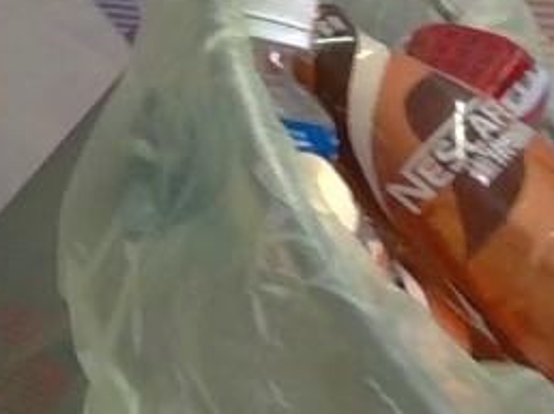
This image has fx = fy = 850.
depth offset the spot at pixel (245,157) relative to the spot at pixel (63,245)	-48mm
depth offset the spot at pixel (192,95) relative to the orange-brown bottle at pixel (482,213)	-36mm
